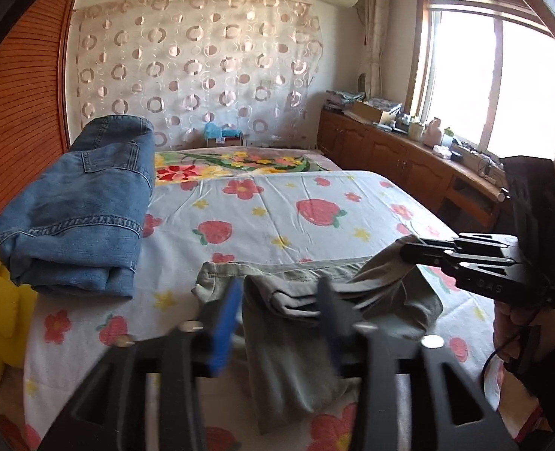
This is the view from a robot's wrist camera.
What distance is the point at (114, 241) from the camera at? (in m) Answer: Roughly 0.17m.
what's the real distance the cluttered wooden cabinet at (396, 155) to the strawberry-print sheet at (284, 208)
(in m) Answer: 1.45m
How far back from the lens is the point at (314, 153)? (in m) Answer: The camera is 1.58m from the point at (314, 153).
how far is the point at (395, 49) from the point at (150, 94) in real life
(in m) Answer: My estimate is 2.24m.
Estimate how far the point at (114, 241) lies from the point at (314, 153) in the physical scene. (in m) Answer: I'd say 1.56m.
